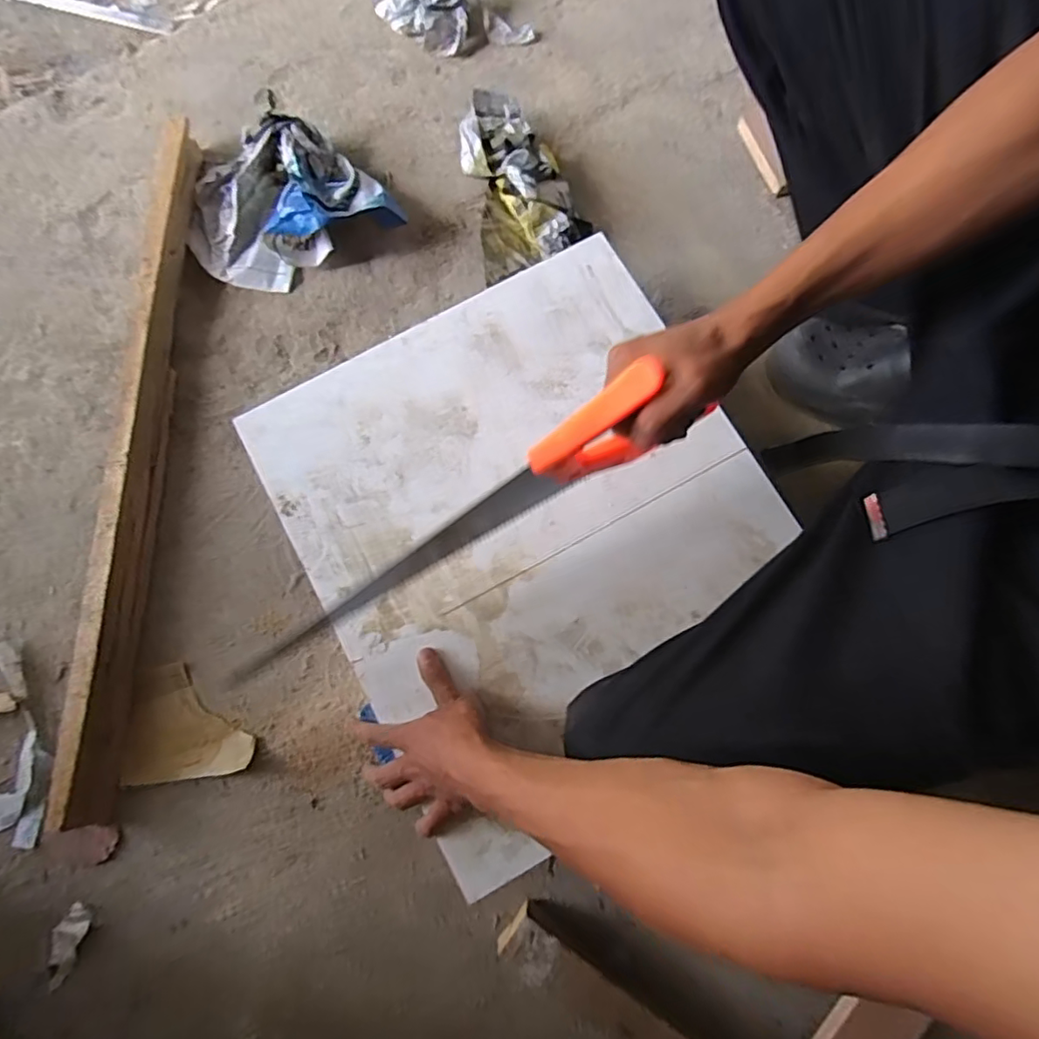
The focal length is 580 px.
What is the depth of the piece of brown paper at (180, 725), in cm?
59.5
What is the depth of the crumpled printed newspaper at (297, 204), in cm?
68.7
